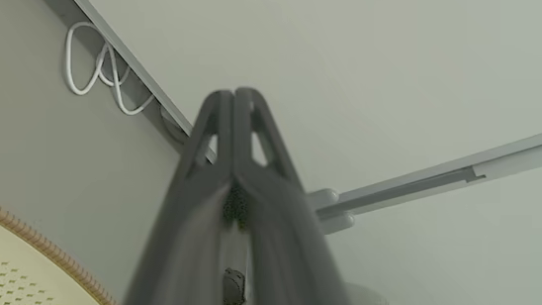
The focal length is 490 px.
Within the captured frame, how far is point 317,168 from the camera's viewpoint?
0.944m

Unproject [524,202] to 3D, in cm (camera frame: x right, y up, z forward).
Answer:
(47.7, -9.1, 95.2)

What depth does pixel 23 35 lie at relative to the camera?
0.693 metres

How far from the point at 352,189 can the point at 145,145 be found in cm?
40.6

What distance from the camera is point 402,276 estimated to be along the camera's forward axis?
1.146 meters

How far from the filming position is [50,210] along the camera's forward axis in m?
0.661

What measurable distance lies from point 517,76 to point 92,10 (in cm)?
68.4

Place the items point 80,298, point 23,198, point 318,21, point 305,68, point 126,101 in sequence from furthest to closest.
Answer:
point 126,101 → point 305,68 → point 318,21 → point 23,198 → point 80,298

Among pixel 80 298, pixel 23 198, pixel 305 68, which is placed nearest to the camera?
pixel 80 298

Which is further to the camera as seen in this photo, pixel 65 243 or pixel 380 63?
pixel 380 63

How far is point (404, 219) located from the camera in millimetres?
1026

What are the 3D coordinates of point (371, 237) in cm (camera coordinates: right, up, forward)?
(21.2, -17.4, 107.3)

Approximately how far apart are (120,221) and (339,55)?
43.4 centimetres

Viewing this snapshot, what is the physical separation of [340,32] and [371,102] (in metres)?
0.148

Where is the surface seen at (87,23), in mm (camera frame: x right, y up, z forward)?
(-327, 228, 826)

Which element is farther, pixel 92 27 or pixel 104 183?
pixel 92 27

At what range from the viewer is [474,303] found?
1.176 meters

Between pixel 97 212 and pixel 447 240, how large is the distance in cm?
69.9

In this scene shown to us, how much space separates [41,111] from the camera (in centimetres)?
68.6

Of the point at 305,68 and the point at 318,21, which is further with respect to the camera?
the point at 305,68

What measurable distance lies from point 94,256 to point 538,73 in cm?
72.6

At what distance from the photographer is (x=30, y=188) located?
0.640m

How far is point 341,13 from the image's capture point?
27.97 inches
